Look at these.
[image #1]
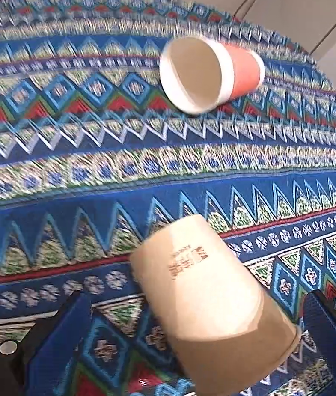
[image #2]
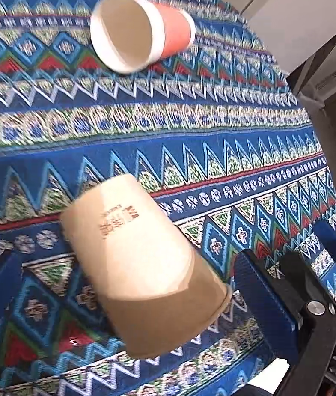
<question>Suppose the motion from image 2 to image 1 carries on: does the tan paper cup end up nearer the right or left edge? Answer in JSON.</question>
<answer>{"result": "right"}</answer>
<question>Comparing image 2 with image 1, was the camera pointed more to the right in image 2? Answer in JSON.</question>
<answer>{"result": "yes"}</answer>
